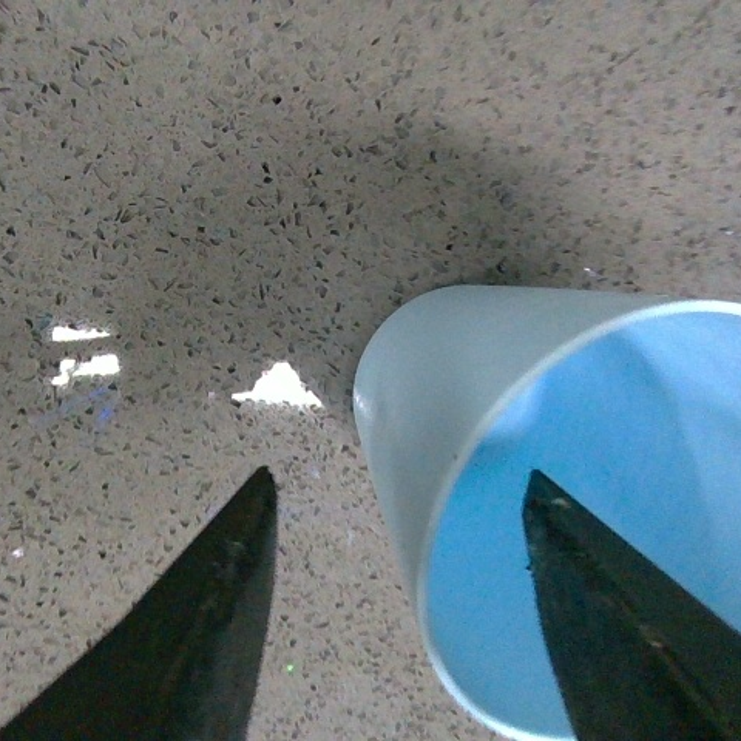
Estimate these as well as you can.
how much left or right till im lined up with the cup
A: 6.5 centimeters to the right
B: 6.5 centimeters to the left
A

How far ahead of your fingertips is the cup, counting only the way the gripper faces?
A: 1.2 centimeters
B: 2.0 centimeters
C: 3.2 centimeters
C

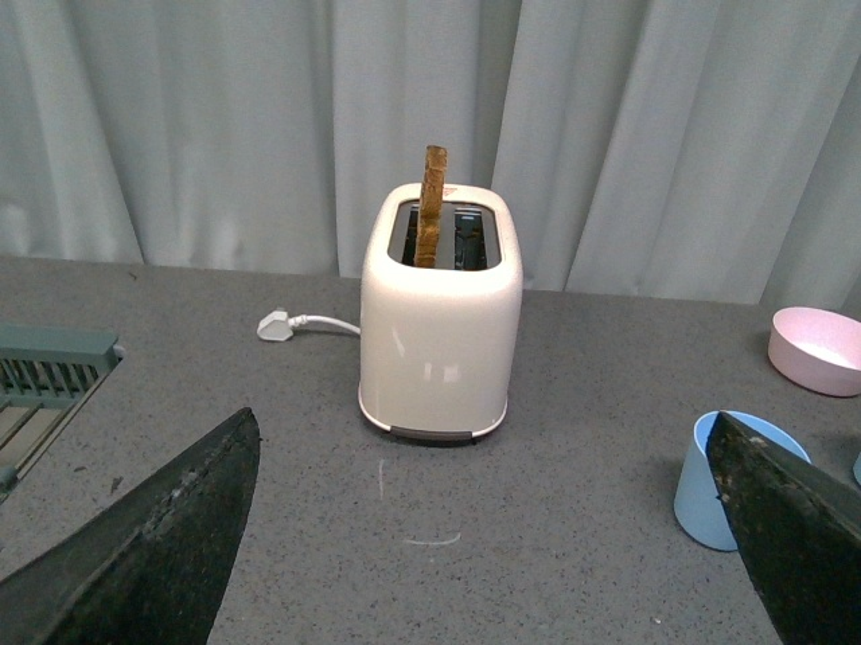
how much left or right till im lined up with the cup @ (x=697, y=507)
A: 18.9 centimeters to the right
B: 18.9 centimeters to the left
A

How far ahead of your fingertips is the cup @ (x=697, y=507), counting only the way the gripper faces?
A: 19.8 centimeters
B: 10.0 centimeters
A

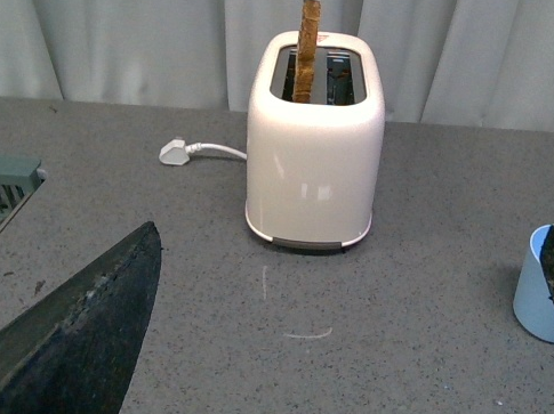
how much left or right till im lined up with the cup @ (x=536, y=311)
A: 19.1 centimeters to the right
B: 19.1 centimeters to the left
A

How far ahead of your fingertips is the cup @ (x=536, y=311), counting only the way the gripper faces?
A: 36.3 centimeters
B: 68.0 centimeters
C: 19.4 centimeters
C

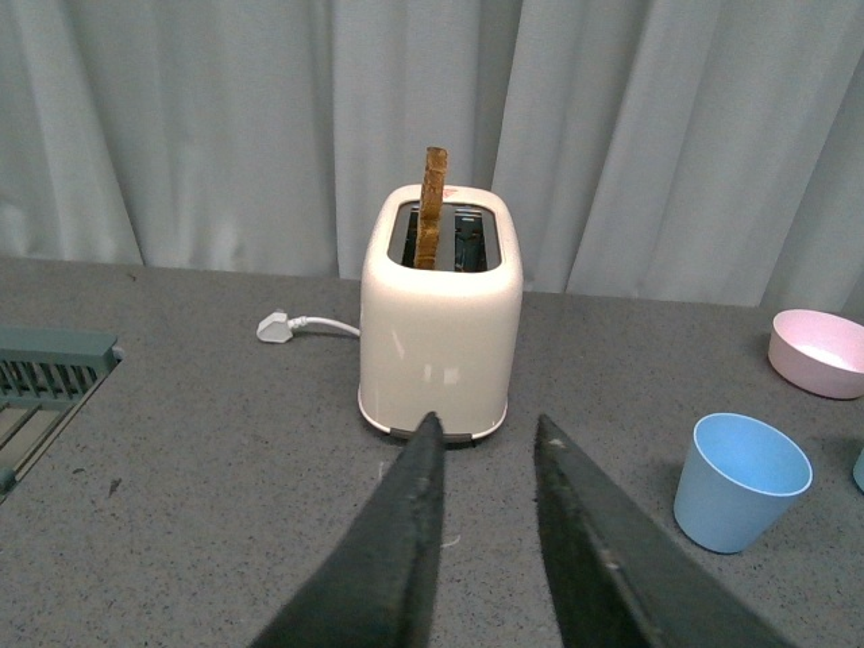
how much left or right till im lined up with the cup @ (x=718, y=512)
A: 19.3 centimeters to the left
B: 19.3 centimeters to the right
B

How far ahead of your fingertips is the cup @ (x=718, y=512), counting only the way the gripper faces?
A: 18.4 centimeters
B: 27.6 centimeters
A

